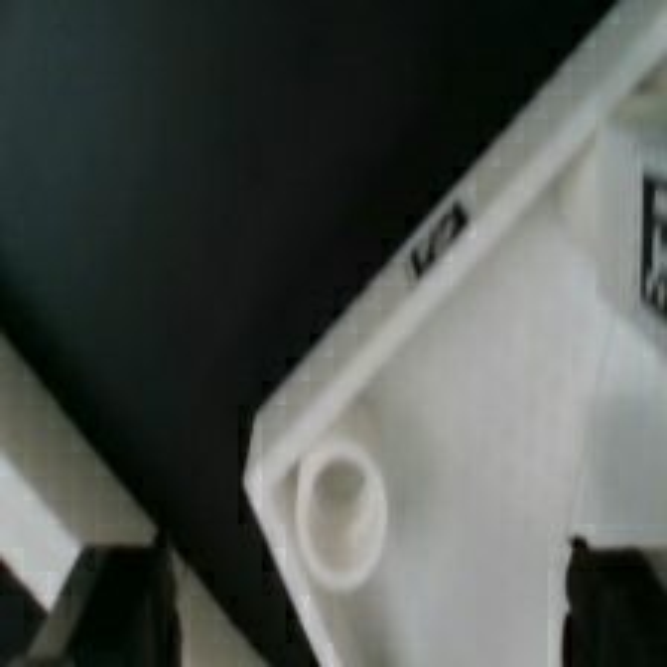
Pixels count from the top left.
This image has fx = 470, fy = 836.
please estimate depth for pixel (236, 102) 0.173 metres
From the camera, how far is pixel (72, 424)? 0.194 metres
Where along the depth axis is pixel (221, 430), counting from the camera? 0.196 metres
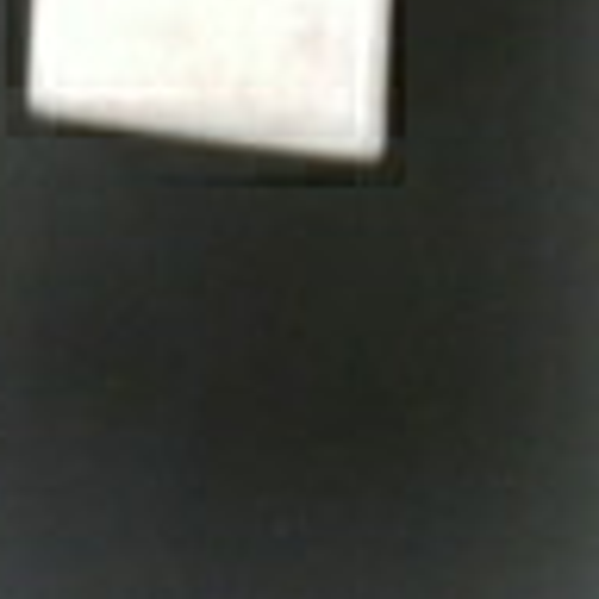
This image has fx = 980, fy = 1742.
please estimate depth for pixel (221, 570) 0.117 metres
From the camera, how far is pixel (15, 265)? 0.113 metres
Where along the depth axis is pixel (595, 558), counting from the camera? 0.123 metres
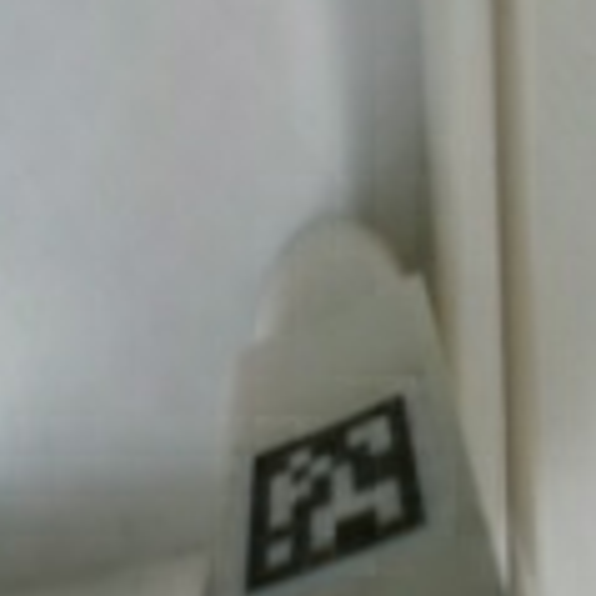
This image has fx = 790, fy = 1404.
please estimate depth for pixel (212, 37) 0.141 metres
From the camera, how far is pixel (448, 563)? 0.075 metres
Where along the depth axis is pixel (52, 137), counting from the camera? 0.144 metres
